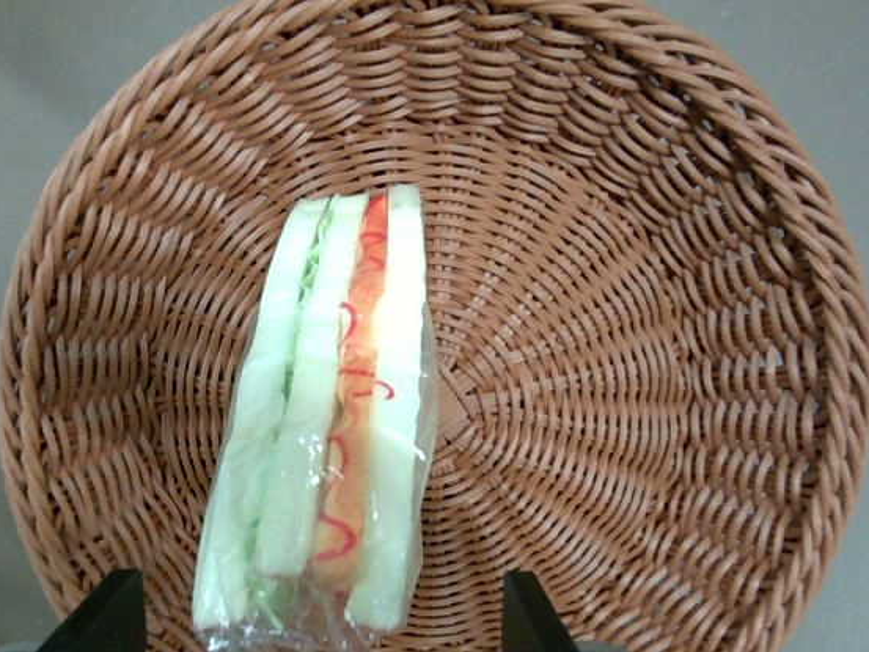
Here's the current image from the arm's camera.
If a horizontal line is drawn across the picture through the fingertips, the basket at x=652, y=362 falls above it.
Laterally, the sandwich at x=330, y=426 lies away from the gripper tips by 0.1 cm right.
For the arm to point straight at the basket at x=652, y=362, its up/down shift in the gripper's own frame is 4.8 cm up.
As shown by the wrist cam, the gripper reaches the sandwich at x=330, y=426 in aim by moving up.
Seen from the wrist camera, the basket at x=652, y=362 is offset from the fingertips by 12.3 cm right.
